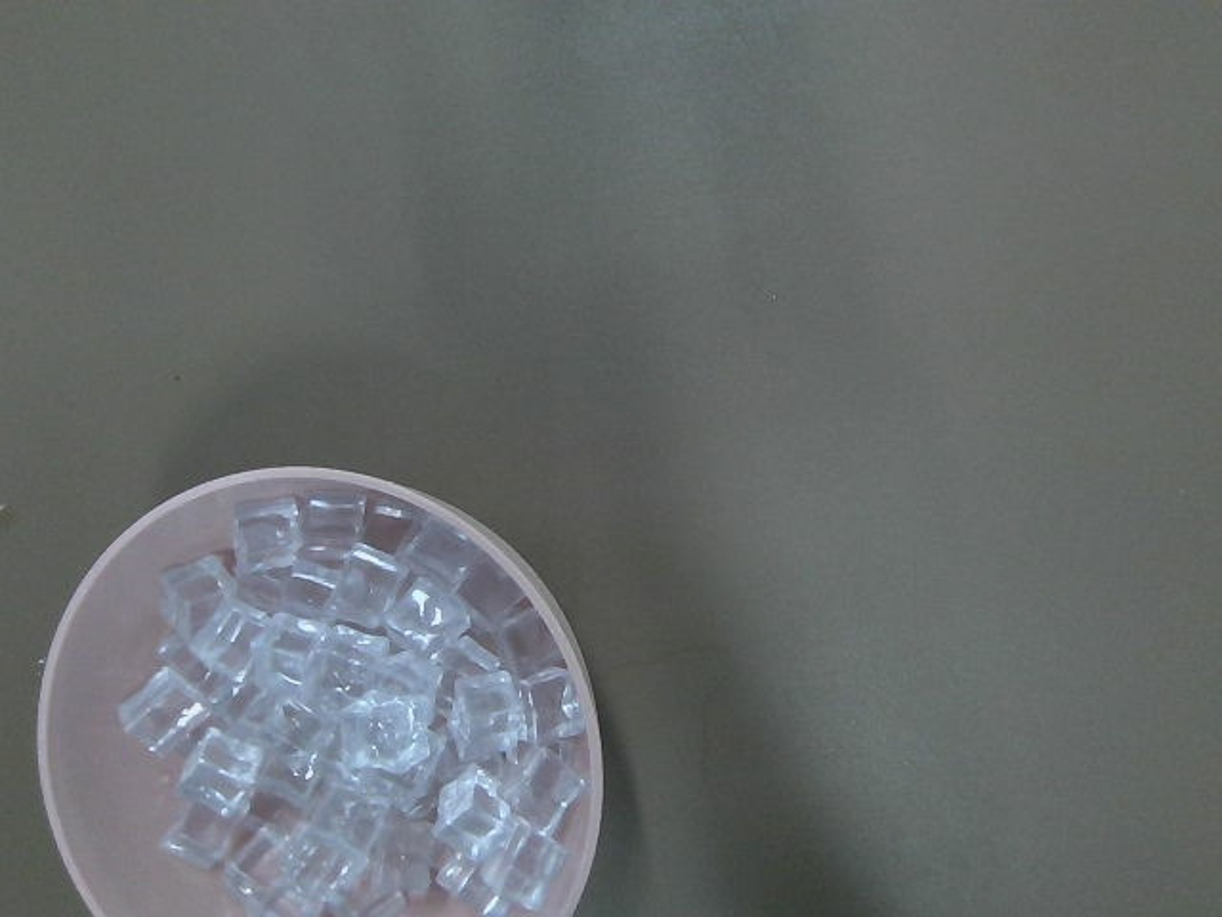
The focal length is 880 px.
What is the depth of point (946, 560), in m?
0.356
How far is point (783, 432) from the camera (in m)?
0.361
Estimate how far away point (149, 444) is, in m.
0.400
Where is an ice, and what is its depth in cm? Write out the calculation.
Location: (167, 707)
Edges: (137, 740), (188, 685)
Size in the image = √((188 - 137)² + (740 - 685)²) = 75 px
Actual size ≈ 2.7 cm
Depth = focal length · actual size / size in the image = 880 · 2.7 / 75 = 31.7 cm
